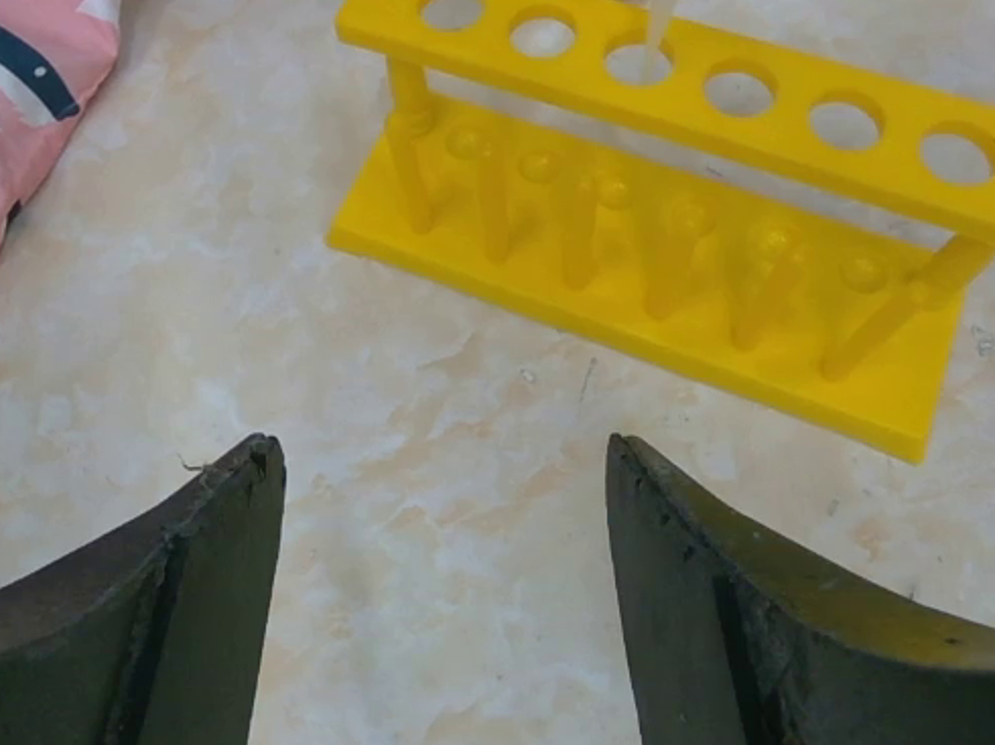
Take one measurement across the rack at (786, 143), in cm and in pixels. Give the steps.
Actual size ≈ 11.4 cm
Opposite edges: (643, 355), (734, 33)
Size in pixels = √((734 − 643)² + (355 − 33)²) = 335 px
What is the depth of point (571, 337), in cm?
33.5
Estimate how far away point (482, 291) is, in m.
0.339
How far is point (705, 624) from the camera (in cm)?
9.3
